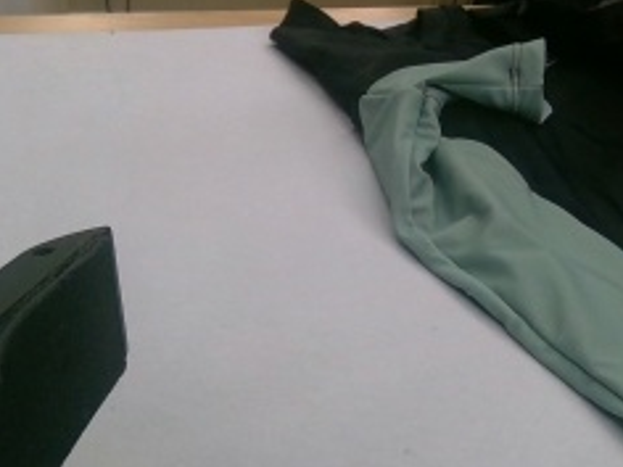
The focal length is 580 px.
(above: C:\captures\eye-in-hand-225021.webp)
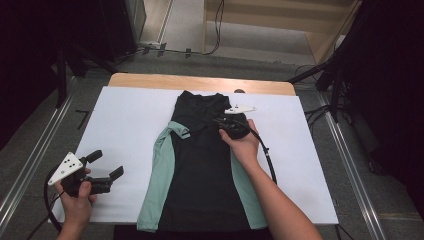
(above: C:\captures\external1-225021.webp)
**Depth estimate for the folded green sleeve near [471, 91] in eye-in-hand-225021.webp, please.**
27.0 cm

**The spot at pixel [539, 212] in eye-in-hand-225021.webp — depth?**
23.9 cm

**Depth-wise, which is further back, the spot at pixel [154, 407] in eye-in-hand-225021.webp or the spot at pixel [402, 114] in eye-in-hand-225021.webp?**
the spot at pixel [402, 114] in eye-in-hand-225021.webp

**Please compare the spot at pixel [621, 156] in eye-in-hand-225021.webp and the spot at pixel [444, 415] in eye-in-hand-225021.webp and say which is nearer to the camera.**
the spot at pixel [444, 415] in eye-in-hand-225021.webp

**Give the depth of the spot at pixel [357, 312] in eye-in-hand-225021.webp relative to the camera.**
20.3 cm

